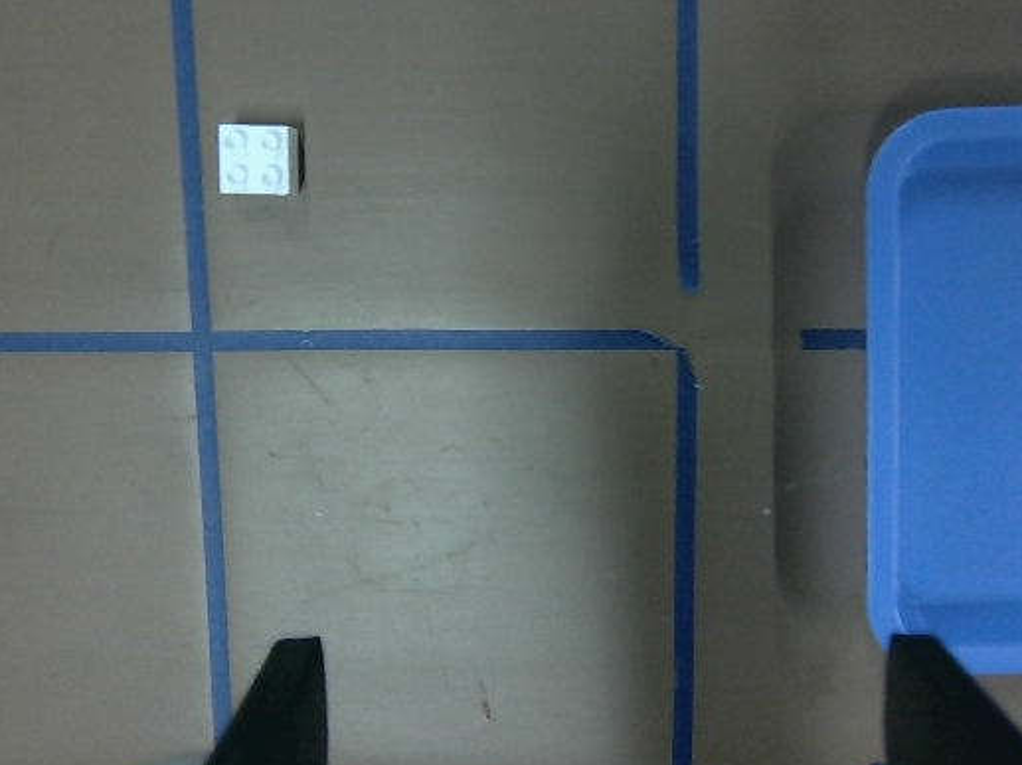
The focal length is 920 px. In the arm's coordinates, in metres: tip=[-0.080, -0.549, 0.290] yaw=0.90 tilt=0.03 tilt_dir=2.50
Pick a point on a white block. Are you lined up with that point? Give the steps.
White block: pixel (259, 155)
Spot straight below the gripper: (569, 378)
Gap right in the picture ≈ -0.145 m
Gap up in the picture ≈ 0.113 m
Picture right, in the arm's axes = (cos(yaw), sin(yaw)) = (cos(0.90), sin(0.90)) = (0.622, 0.783)
Picture up, in the arm's axes = (-sin(yaw), cos(yaw)) = (-0.783, 0.622)
Move = gap right * picture right + gap up * picture up = -0.145 * (0.622, 0.783) + 0.113 * (-0.783, 0.622) = (-0.179, -0.043) m
Target = tip + move = (-0.080, -0.549) + (-0.179, -0.043) = (-0.259, -0.592) m
Length of the move = sqrt((-0.179)^2 + (-0.043)^2) = 0.184 m
Lined up (within 0.02 m)? 0.184 >= 0.02, so no
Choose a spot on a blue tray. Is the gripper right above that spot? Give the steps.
Blue tray: pixel (1015, 218)
Spot straight below the gripper: (569, 378)
Gap right in the picture ≈ 0.219 m
Gap up in the picture ≈ 0.074 m
Picture right, in the arm's axes = (cos(yaw), sin(yaw)) = (cos(0.90), sin(0.90)) = (0.622, 0.783)
Picture up, in the arm's axes = (-sin(yaw), cos(yaw)) = (-0.783, 0.622)
Move = gap right * picture right + gap up * picture up = 0.219 * (0.622, 0.783) + 0.074 * (-0.783, 0.622) = (0.078, 0.218) m
Target = tip + move = (-0.080, -0.549) + (0.078, 0.218) = (-0.002, -0.331) m
Length of the move = sqrt(0.078^2 + 0.218^2) = 0.232 m
Lined up (within 0.02 m)? 0.232 >= 0.02, so no
